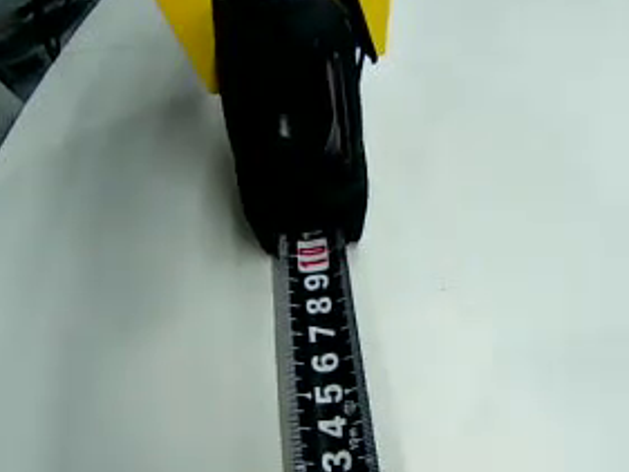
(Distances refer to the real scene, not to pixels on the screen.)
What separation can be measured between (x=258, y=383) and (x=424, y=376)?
53 millimetres

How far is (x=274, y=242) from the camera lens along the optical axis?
16.9 cm

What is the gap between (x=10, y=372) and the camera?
157mm

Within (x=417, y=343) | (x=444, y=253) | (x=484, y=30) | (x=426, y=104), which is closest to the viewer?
(x=417, y=343)

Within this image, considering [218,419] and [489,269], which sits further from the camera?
[489,269]

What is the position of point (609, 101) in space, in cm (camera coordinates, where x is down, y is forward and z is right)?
(-8.0, 22.5, 16.6)

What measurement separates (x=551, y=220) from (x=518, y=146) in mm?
46

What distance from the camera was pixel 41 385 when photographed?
152 millimetres

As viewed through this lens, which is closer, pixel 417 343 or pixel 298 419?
pixel 298 419

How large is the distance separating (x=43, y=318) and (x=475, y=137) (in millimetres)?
207

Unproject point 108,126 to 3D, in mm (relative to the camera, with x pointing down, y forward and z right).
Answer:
(-65, 253, -119)

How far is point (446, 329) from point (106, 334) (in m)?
0.12

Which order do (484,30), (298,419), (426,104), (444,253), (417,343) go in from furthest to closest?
(484,30), (426,104), (444,253), (417,343), (298,419)

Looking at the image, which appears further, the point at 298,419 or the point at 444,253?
the point at 444,253

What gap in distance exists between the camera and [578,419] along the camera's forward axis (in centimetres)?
12.5

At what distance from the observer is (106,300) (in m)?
0.17

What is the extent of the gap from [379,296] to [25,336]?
0.14m

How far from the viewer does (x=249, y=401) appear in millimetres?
142

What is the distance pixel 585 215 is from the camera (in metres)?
0.17

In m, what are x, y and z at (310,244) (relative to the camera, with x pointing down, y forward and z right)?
(0.003, 0.163, -0.002)

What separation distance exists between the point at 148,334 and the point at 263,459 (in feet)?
0.21

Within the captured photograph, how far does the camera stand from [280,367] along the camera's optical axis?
0.14 m

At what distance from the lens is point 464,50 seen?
264 mm
